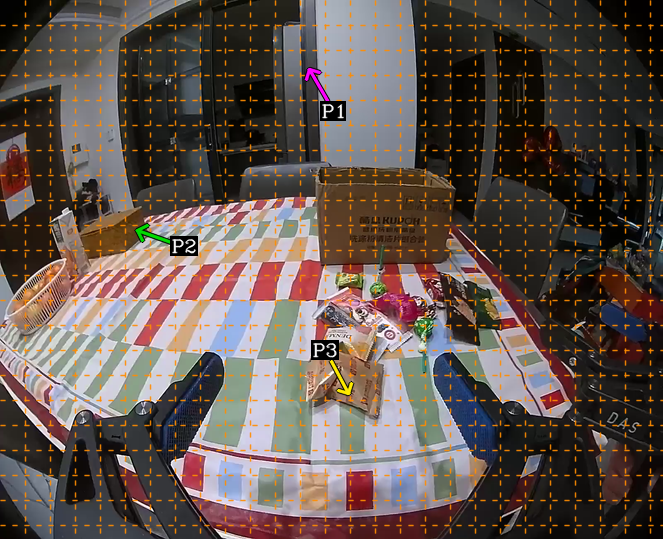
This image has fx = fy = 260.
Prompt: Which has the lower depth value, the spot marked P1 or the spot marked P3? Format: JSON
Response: {"result": "spot marked P3"}

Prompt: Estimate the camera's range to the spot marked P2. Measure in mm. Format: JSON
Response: {"result_mm": 627}

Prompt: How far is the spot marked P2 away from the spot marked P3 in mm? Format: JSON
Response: {"result_mm": 789}

